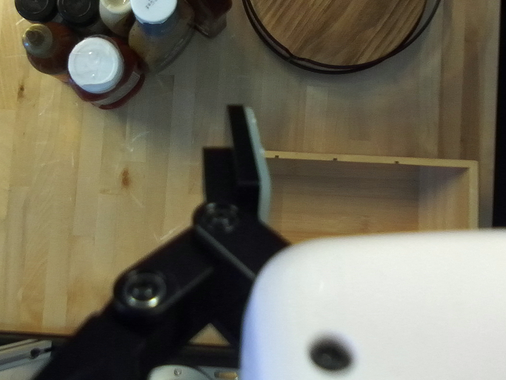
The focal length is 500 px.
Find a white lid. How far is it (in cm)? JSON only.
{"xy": [94, 62], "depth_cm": 49.3}
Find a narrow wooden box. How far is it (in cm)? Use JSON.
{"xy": [341, 194], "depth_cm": 62.7}
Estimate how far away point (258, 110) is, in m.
0.641
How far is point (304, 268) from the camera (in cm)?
8.7
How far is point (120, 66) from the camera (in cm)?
50.0
